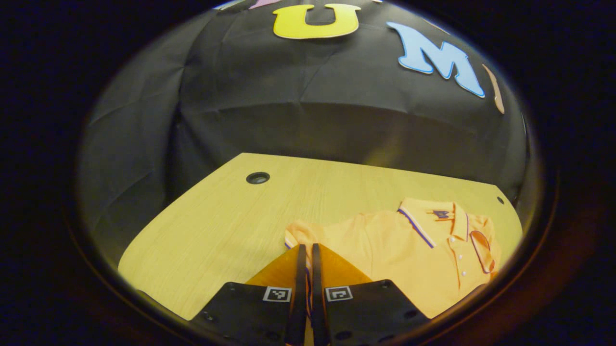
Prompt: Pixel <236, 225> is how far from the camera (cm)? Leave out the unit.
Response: 21.1

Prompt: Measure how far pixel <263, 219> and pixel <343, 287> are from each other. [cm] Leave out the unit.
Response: 19.0

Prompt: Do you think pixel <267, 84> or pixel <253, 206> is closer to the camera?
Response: pixel <253, 206>

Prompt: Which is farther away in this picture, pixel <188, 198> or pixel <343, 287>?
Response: pixel <188, 198>

